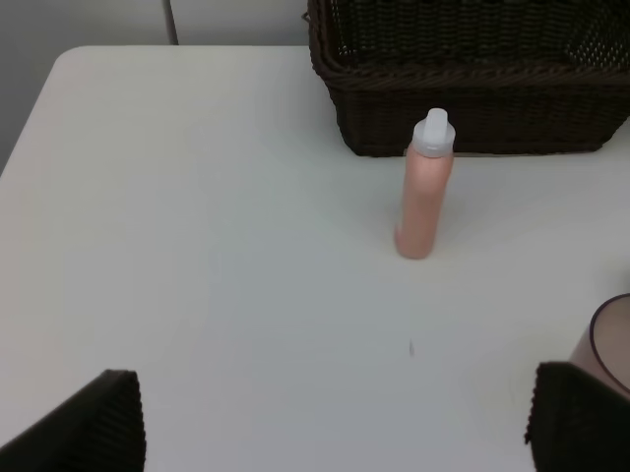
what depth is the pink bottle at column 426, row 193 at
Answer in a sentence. The pink bottle at column 426, row 193 sits 41.1 cm from the camera.
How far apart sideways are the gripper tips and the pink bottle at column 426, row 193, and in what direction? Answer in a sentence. The lateral move that lines the hand up with the pink bottle at column 426, row 193 is 7.2 cm right.
